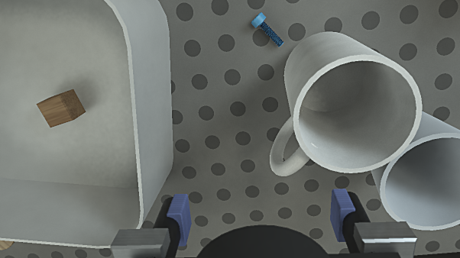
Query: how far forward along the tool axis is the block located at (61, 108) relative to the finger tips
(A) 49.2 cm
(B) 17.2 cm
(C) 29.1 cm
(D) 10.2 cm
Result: (D) 10.2 cm
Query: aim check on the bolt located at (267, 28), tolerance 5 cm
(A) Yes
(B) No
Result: (B) No
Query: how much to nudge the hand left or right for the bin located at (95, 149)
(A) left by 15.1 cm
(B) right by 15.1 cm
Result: (A) left by 15.1 cm
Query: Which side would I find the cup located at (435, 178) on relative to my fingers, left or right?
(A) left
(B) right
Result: (B) right
